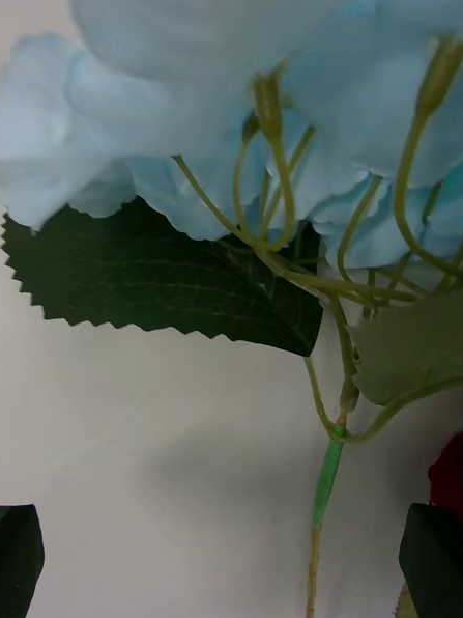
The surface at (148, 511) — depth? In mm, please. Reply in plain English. The depth is 155 millimeters.
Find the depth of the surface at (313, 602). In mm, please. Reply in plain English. Roughly 156 millimeters.
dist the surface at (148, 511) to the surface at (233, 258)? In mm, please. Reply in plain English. Approximately 107 millimeters.
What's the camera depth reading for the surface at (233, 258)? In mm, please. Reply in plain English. Looks like 111 millimeters.
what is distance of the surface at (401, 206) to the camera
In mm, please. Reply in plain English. About 82 millimeters.
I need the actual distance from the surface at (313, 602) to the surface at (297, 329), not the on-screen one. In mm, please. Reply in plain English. The distance is about 119 millimeters.
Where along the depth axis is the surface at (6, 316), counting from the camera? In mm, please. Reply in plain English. The camera is 145 millimeters from the surface at (6, 316).
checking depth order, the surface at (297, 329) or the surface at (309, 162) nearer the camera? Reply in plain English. The surface at (309, 162) is nearer.
